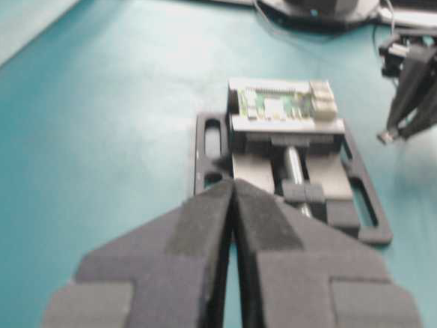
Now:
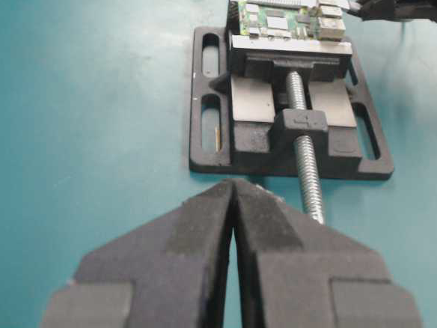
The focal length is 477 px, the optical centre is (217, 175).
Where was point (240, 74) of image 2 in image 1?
[240, 152]
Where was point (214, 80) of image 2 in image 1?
[216, 159]
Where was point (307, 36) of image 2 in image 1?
[302, 117]
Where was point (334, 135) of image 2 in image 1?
[332, 206]
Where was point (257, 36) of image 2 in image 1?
[256, 118]
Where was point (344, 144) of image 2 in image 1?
[342, 214]
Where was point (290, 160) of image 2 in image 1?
hidden
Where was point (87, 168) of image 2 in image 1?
[95, 243]
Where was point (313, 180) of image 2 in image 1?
hidden
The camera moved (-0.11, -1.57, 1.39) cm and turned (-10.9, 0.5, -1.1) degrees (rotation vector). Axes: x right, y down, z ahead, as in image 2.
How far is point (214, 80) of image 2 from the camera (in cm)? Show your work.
Same point in image 1: (216, 159)
Lens distortion: small
Without the rotation = (216, 159) rotated by (10.9, -0.5, 1.1) degrees = (213, 66)
Shift in y = 66 - 80 = -14 px
Pixels from centre = 66 - 175 = -109 px
Depth = (focal length * move down - pixels from centre * move ahead) / shift = (477 * (-1.57) - (-109) * 1.39) / (-14) = (-748.89 - (-151.51)) / (-14) = -597.38 / (-14) = 42.7 cm
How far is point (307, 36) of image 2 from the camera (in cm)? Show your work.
Same point in image 1: (302, 117)
Lens distortion: small
Without the rotation = (302, 117) rotated by (10.9, -0.5, 1.1) degrees = (303, 23)
Shift in y = 23 - 36 = -13 px
Pixels from centre = 23 - 175 = -152 px
Depth = (focal length * move down - pixels from centre * move ahead) / shift = (477 * (-1.57) - (-152) * 1.39) / (-13) = (-748.89 - (-211.28)) / (-13) = -537.61 / (-13) = 41.4 cm
